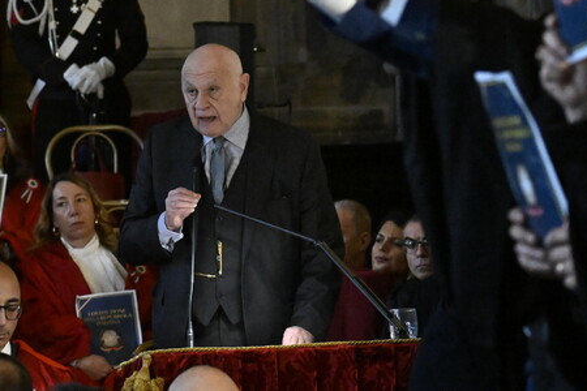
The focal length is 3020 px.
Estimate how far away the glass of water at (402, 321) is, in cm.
1070.6
